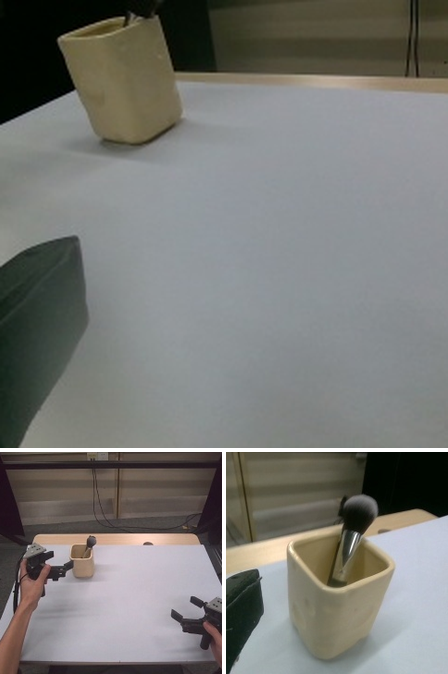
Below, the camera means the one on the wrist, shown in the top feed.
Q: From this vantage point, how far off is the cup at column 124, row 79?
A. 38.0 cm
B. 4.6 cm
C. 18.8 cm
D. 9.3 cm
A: A. 38.0 cm
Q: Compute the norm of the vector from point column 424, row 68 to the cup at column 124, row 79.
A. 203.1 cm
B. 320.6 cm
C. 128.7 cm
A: C. 128.7 cm
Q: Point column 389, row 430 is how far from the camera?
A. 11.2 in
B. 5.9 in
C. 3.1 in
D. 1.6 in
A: B. 5.9 in
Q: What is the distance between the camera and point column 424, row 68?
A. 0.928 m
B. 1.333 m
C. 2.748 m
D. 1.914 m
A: B. 1.333 m
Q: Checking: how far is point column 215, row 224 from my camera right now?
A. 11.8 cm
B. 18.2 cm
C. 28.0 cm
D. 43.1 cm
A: C. 28.0 cm
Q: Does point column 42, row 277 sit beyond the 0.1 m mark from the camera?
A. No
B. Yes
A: A. No
